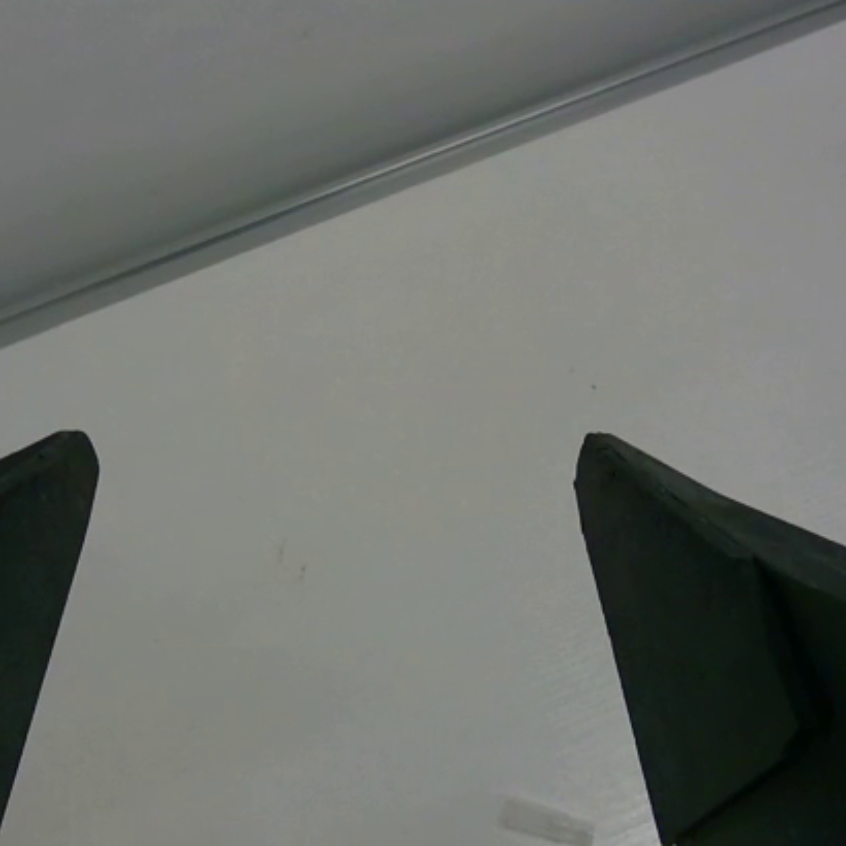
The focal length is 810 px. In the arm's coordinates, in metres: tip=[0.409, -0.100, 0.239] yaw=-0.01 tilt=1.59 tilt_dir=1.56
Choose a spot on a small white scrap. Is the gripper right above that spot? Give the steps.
Small white scrap: pixel (518, 816)
Spot straight below the gripper: (456, 769)
Offset right in the image ≈ 0.022 m
Offset up in the image ≈ -0.018 m
Image right, in the arm's axes = (cos(yaw), sin(yaw)) = (cos(-0.01), sin(-0.01)) = (1.000, -0.010)
Image up, in the arm's axes = (-sin(yaw), cos(yaw)) = (0.010, 1.000)
Move = offset right · image right + offset up · image up = 0.022 · (1.000, -0.010) + (-0.018) · (0.010, 1.000) = (0.022, -0.018) m
Target = tip + move = (0.409, -0.100) + (0.022, -0.018) = (0.431, -0.118) m
Distance to move = √(0.022² + (-0.018)²) = 0.028 m
Lined up (within 0.02 m)? 0.028 ≥ 0.02, so no
